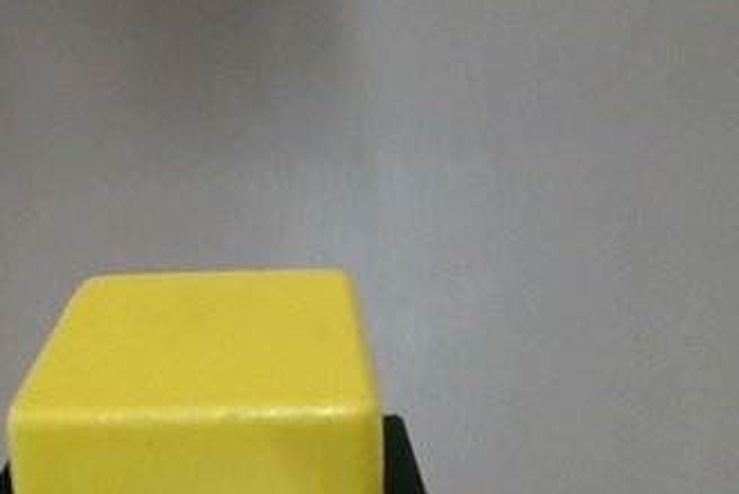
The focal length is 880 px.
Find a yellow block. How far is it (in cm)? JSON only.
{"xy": [197, 416], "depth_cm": 11.4}
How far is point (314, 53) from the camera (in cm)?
41.3
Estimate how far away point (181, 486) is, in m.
0.12
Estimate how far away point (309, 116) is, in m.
0.41
